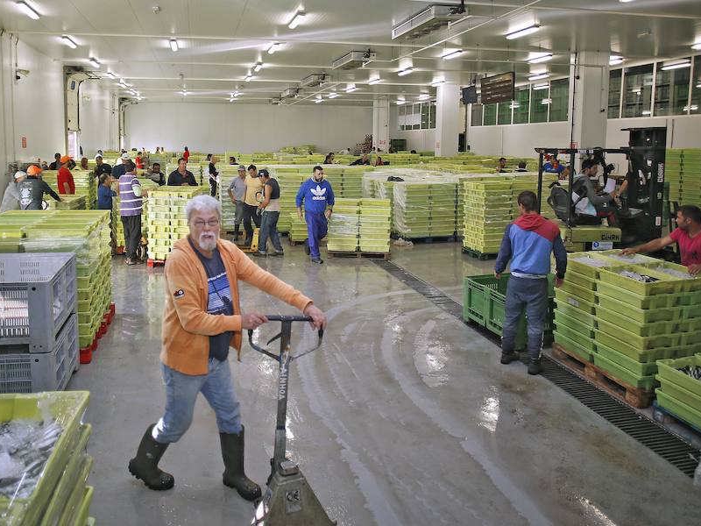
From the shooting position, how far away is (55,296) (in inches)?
229

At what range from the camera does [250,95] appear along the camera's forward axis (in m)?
41.7

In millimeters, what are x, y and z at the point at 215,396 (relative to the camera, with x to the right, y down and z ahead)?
(-873, 867, 4362)

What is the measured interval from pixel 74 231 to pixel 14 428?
4.52 meters

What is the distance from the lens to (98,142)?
33899 millimetres

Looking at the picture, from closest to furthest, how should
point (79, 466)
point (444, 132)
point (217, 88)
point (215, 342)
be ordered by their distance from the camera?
1. point (79, 466)
2. point (215, 342)
3. point (444, 132)
4. point (217, 88)

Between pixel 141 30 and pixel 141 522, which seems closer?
pixel 141 522

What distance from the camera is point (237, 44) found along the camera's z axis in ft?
68.7

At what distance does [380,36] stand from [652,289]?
47.8 feet

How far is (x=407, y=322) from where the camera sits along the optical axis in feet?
30.7

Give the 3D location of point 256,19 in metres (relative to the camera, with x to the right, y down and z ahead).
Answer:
(-2.33, -6.02, 16.66)

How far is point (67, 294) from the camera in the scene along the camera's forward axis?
6.42 m

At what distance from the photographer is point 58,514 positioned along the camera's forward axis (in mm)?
2827

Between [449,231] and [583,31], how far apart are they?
6.74m

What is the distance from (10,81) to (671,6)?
54.7 ft

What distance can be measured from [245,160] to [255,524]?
86.3 ft

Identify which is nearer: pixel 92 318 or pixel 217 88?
pixel 92 318

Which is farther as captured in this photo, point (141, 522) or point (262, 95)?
point (262, 95)

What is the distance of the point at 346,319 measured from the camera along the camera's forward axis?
31.0 feet

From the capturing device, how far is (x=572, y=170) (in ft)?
33.0

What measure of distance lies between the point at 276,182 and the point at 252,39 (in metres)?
7.13

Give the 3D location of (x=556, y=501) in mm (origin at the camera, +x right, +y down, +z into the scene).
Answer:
(1435, 1655, 4703)

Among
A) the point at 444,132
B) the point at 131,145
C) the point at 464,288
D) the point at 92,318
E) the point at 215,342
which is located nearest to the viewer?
the point at 215,342
